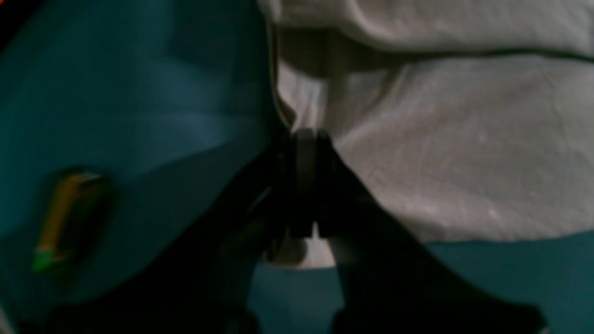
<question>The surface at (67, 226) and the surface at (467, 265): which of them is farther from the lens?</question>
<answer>the surface at (467, 265)</answer>
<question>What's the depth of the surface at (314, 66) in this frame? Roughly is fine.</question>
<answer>0.10 m</answer>
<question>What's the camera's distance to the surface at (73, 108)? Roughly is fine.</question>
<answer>0.10 m</answer>
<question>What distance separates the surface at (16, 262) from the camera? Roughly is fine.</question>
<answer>0.11 m</answer>
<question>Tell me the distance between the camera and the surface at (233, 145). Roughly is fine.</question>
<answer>0.11 m</answer>
